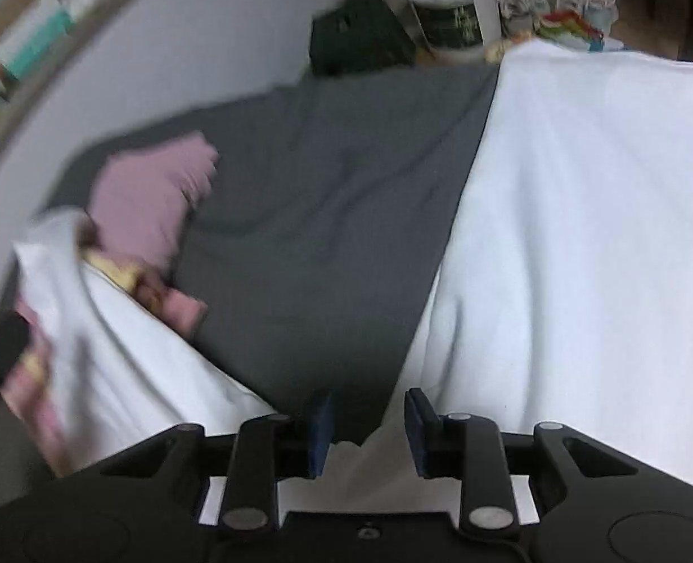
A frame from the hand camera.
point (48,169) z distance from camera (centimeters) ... 53
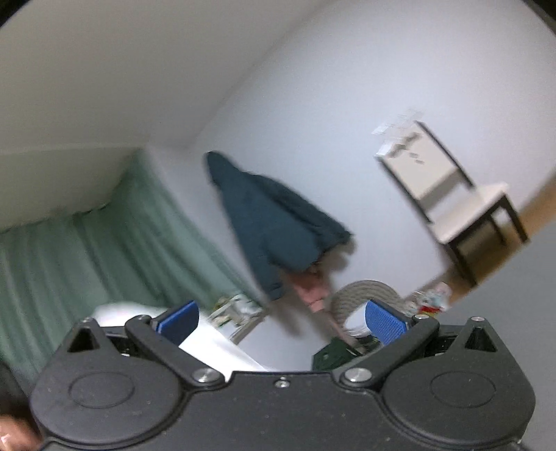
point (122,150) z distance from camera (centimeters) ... 144
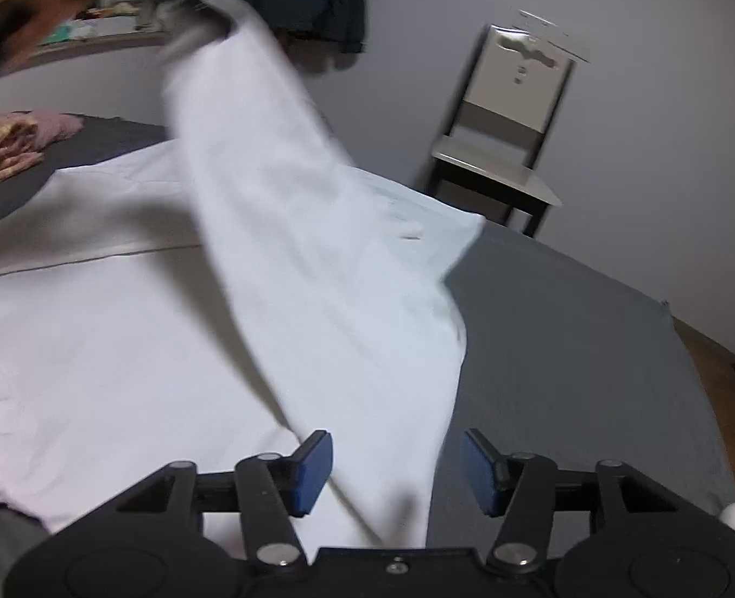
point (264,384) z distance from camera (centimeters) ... 23
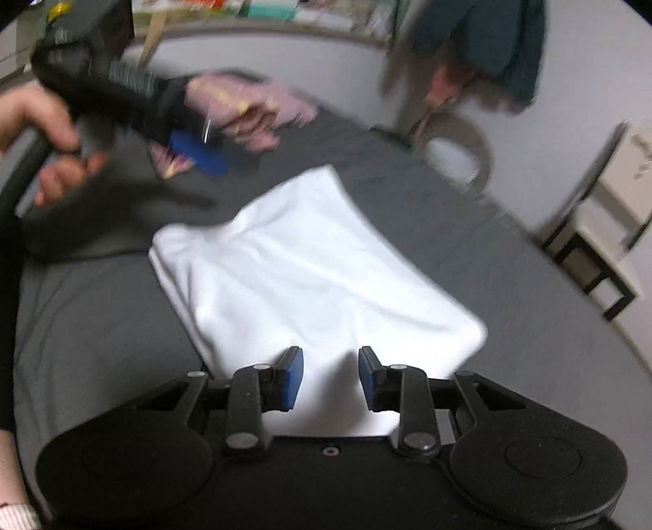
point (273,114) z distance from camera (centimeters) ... 35
